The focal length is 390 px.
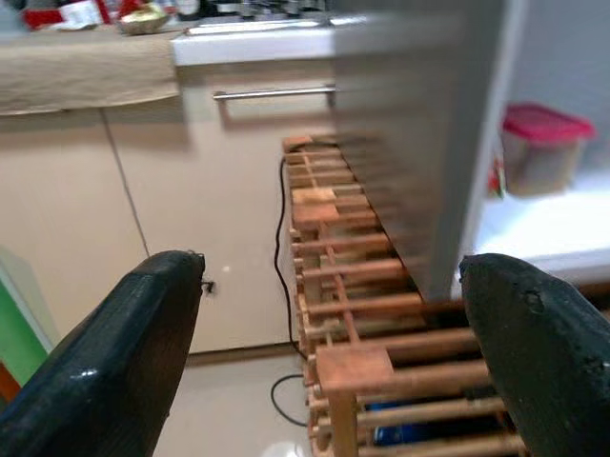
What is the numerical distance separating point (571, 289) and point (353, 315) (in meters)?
0.269

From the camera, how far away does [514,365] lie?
3.08 inches

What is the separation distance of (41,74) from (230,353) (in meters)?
0.722

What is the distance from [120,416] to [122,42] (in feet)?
2.110

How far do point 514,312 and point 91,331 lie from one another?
78mm

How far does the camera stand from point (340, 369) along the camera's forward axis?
285mm

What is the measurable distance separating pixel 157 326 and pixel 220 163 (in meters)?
0.664

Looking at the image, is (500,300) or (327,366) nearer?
(500,300)

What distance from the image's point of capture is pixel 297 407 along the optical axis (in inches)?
34.14

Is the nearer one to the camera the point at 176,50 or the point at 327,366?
the point at 327,366

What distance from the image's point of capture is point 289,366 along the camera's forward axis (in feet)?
3.115

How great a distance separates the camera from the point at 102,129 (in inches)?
25.82

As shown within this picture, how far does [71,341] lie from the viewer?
6.2cm

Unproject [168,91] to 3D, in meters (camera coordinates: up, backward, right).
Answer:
(0.212, -0.612, -0.217)

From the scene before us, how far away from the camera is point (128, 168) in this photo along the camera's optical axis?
0.699 meters

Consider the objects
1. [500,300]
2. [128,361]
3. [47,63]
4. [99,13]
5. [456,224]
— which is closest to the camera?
[128,361]

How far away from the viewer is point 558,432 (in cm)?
6.7

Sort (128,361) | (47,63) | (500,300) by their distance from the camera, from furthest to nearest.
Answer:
1. (47,63)
2. (500,300)
3. (128,361)

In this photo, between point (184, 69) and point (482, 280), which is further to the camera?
point (184, 69)

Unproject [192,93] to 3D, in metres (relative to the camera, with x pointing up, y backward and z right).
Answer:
(0.218, -0.638, -0.187)

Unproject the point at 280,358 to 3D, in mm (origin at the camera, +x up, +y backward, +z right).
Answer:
(-336, -969, -60)

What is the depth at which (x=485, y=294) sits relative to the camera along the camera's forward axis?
0.291ft

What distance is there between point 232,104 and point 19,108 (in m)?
0.332
